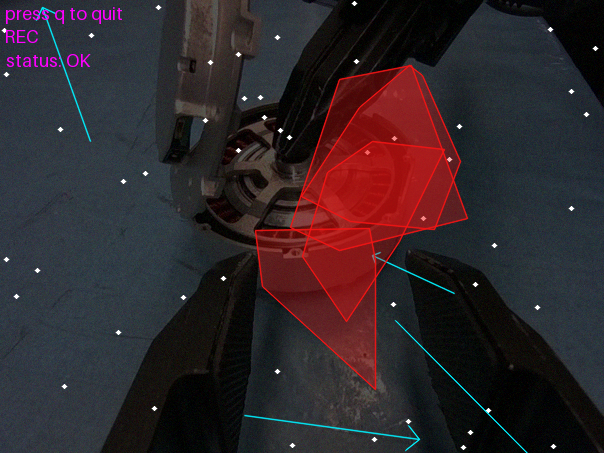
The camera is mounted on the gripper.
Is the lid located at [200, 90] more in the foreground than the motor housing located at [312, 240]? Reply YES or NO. YES
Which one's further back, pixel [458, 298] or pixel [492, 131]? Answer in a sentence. As for pixel [458, 298] and pixel [492, 131], the farther away is pixel [492, 131].
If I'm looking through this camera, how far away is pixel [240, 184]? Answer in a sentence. As far as I can tell, pixel [240, 184] is 0.145 m from the camera.
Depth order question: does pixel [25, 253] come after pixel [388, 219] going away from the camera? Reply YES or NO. YES
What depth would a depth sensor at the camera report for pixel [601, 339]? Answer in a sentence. Pixel [601, 339] has a depth from the camera of 0.122 m.
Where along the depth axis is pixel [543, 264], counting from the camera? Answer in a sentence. Pixel [543, 264] is at a depth of 0.144 m.
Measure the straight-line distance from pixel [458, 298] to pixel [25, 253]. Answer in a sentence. The distance from pixel [458, 298] to pixel [25, 253] is 0.184 m.
